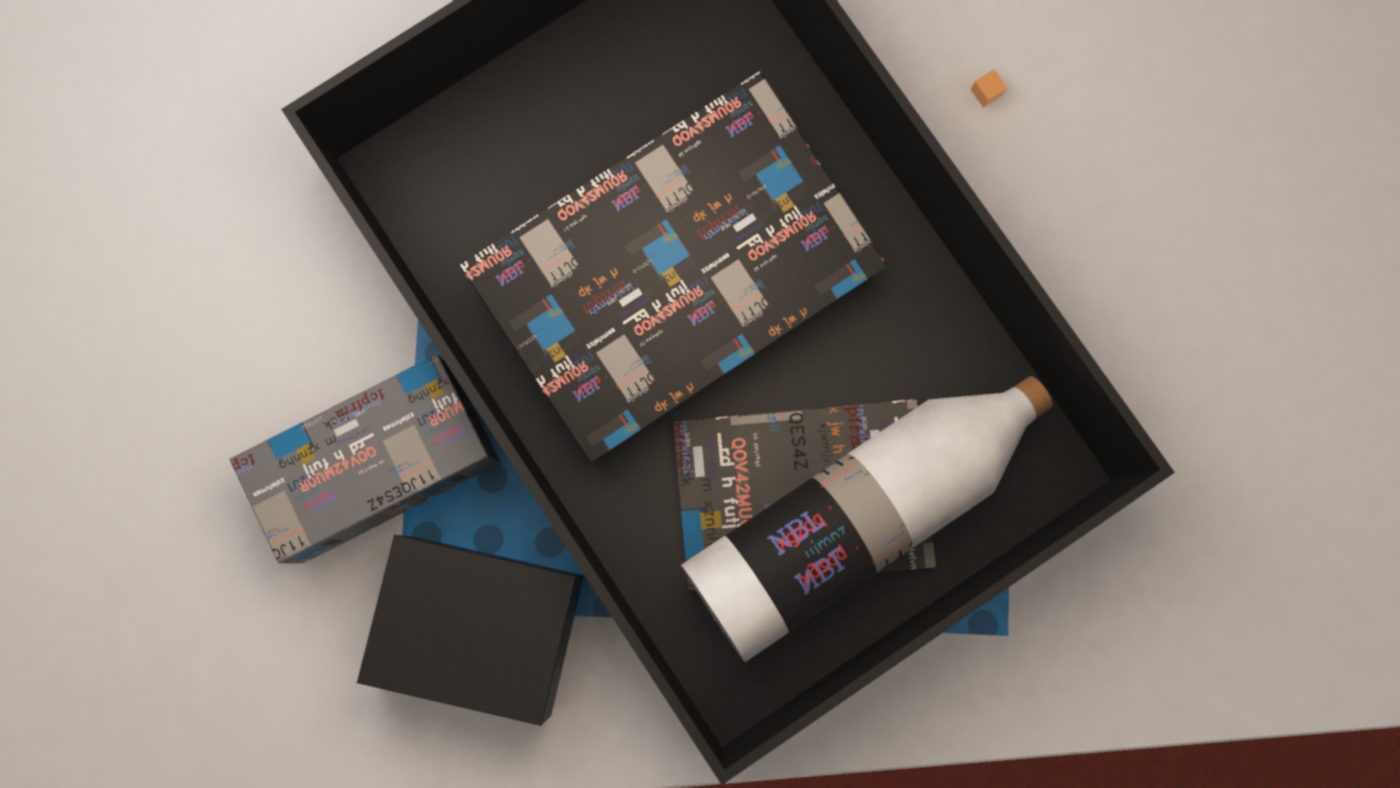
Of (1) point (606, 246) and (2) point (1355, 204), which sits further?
(2) point (1355, 204)

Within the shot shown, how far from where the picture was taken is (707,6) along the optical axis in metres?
1.130

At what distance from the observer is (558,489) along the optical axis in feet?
3.536

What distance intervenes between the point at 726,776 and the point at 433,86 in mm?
606

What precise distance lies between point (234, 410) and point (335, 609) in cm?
18.6

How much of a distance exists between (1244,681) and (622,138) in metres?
0.678

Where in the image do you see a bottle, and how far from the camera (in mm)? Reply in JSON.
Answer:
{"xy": [860, 514], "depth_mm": 974}

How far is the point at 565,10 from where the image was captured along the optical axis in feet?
3.687

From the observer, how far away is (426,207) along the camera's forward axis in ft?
3.635

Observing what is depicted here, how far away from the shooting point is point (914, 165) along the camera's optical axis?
105.1 centimetres

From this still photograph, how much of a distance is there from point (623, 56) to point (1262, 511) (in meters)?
0.654

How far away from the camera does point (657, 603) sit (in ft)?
3.497

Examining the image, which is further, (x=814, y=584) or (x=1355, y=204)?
(x=1355, y=204)

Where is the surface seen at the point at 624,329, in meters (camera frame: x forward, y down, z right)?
(1.029, -0.051, -0.059)

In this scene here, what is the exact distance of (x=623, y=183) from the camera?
3.383ft

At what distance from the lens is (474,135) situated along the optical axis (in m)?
1.116

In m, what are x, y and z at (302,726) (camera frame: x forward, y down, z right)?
(1.057, 0.267, -0.320)
